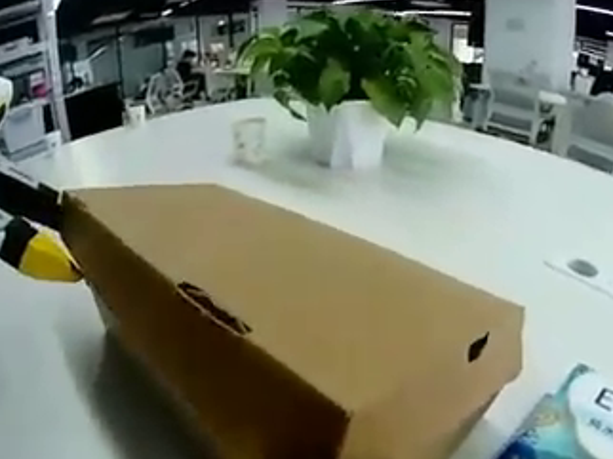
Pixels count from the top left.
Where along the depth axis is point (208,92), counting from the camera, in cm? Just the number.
596.2
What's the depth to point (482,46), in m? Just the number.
4.912
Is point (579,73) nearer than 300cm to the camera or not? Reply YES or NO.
NO.
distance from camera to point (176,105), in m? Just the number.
5.304
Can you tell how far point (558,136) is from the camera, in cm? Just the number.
235.9
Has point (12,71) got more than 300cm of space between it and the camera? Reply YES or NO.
NO.
